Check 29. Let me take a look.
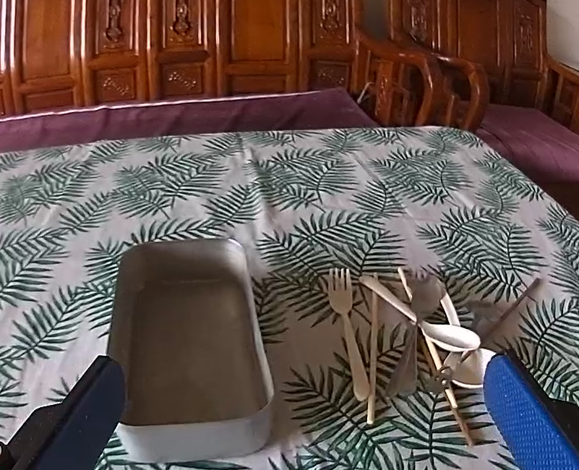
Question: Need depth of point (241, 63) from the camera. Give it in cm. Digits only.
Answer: 135.0

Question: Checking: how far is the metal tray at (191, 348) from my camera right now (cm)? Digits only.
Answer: 38.5

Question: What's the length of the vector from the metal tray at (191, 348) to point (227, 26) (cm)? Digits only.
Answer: 119.7

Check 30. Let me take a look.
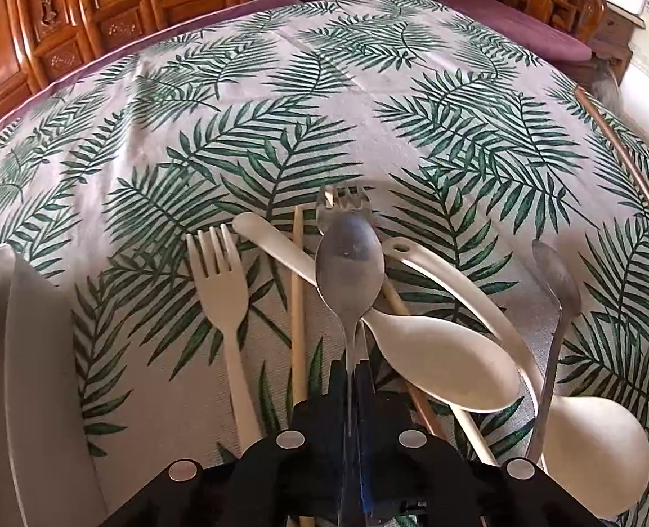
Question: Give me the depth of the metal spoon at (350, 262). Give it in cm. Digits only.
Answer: 15.1

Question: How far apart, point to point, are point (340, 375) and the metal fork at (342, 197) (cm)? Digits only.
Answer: 10.9

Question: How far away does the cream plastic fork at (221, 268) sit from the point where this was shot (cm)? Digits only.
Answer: 16.3

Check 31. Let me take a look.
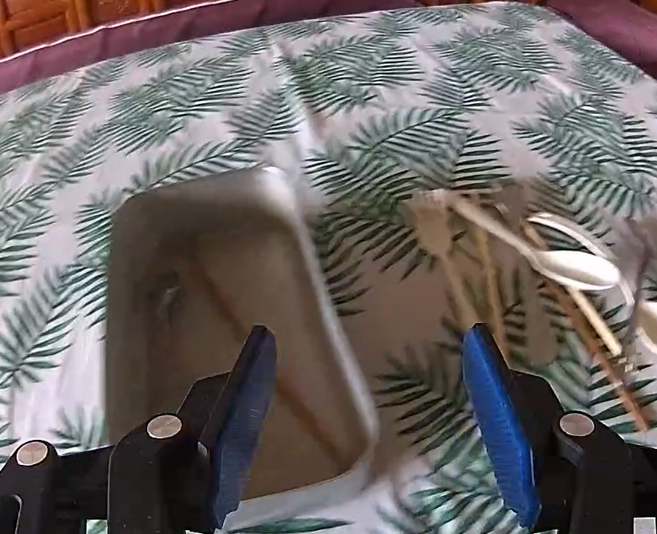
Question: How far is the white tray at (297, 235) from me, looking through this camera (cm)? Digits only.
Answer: 33.3

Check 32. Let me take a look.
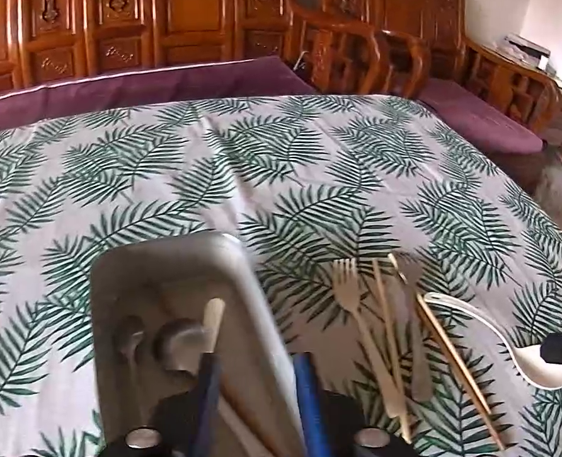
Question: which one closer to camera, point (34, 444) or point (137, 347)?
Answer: point (34, 444)

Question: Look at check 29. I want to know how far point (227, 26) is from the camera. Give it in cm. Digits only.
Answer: 129.9

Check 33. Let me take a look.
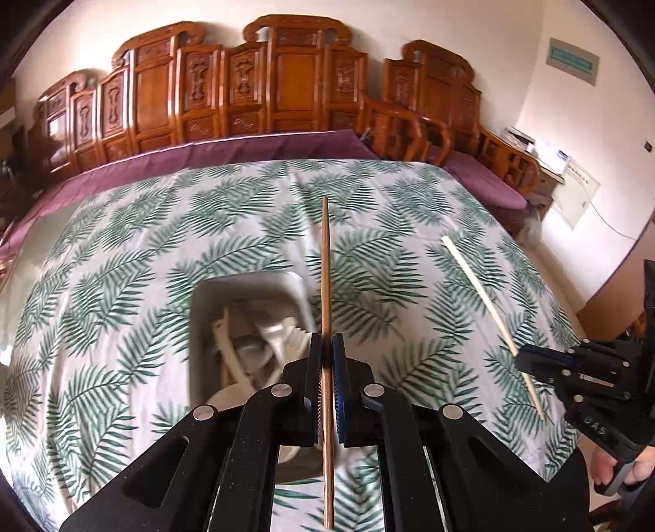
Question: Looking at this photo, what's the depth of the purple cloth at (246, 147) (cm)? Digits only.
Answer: 87.8

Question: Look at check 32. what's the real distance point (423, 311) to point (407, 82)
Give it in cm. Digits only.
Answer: 73.5

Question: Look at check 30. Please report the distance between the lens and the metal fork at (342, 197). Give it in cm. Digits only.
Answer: 18.9

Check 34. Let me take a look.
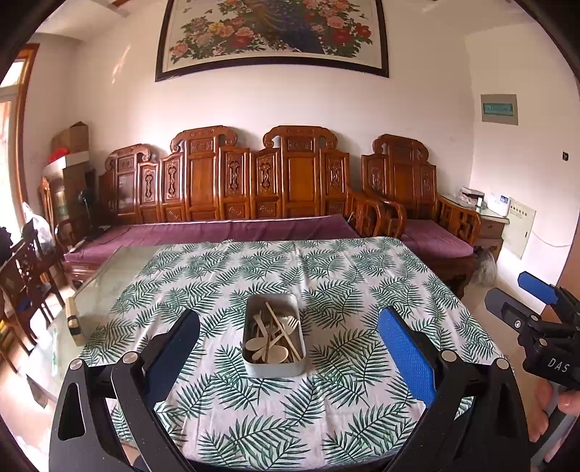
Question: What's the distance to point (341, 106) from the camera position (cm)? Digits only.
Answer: 136.1

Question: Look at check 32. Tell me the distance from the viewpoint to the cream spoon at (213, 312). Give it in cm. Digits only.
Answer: 29.9

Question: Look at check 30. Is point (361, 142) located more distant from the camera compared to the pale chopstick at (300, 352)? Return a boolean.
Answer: True

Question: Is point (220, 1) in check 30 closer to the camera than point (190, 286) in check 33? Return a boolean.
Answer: False

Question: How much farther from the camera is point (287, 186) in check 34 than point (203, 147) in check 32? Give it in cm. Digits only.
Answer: 97.8

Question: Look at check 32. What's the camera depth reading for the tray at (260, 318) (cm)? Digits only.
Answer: 28.0

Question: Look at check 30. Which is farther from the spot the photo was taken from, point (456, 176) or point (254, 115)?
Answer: point (254, 115)

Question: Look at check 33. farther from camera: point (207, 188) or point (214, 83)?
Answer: point (214, 83)

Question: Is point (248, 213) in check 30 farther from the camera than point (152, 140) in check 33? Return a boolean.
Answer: False

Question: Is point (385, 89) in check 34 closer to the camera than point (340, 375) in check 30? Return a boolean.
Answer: False

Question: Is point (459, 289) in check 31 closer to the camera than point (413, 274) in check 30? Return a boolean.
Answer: False

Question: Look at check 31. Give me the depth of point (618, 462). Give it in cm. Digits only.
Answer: 6.5

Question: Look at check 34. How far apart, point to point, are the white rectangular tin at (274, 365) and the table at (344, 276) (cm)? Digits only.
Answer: 42.0

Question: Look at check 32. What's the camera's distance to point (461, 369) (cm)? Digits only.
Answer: 29.8

